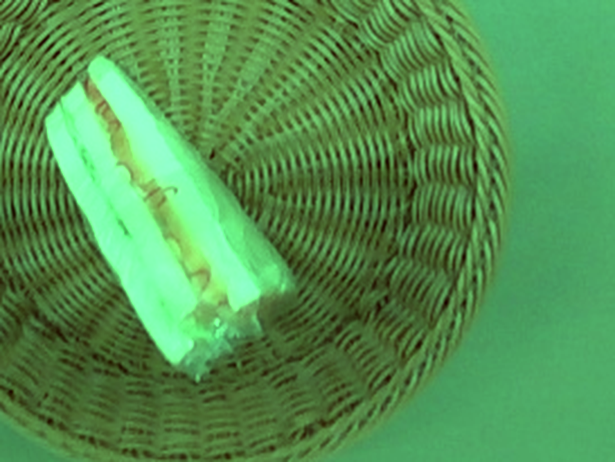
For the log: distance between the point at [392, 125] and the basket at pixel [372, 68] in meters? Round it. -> 0.03 meters
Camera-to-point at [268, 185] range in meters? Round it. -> 0.44 meters
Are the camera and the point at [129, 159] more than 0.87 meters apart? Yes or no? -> no
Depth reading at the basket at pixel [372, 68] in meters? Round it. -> 0.43 meters
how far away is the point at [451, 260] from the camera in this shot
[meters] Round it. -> 0.42 meters
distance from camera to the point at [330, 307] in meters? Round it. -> 0.46 meters
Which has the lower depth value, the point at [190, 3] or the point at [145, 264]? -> the point at [145, 264]
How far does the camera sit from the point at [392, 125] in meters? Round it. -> 0.44 meters
